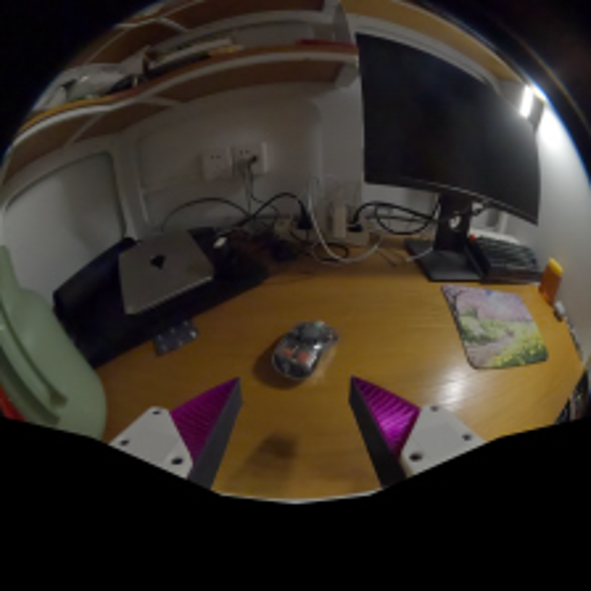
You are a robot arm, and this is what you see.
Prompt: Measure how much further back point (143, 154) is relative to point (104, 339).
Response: 20.1 centimetres

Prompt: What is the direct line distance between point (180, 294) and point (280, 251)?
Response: 24.2 centimetres

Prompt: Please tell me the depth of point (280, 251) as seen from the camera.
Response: 50.7 centimetres

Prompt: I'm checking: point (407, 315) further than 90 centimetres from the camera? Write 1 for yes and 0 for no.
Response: 0

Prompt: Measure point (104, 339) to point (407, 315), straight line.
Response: 52.1 centimetres

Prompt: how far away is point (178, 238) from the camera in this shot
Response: 47.8 centimetres

